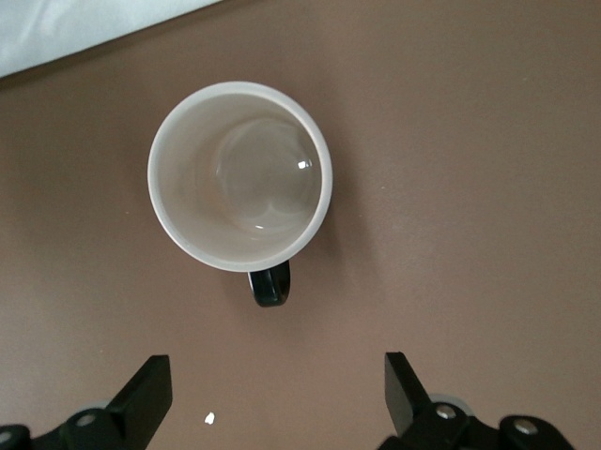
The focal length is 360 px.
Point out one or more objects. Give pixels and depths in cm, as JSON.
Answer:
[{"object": "mug", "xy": [239, 177], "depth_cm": 27.0}, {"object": "small white crumb", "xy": [211, 418], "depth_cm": 29.9}]

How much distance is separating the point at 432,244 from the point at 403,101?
4.08 inches

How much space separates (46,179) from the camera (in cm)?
28.2

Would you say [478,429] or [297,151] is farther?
[297,151]

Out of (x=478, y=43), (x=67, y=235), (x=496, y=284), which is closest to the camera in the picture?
(x=478, y=43)

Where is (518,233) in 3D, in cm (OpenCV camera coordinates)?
(15.5, 0.5, 25.8)

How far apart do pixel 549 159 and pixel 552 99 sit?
0.132 ft

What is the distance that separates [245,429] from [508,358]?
8.48 inches

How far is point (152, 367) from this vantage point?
0.442 feet

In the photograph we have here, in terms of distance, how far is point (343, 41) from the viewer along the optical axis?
0.821 ft

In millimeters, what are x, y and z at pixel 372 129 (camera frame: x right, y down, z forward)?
(49, -69, 257)

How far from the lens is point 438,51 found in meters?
0.246

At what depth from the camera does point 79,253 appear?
289 mm

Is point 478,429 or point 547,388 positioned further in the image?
point 547,388

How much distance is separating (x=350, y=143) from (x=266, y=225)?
0.085 meters

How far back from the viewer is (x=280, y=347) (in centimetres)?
28.5

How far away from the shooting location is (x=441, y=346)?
274 millimetres

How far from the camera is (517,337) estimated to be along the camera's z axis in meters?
0.269
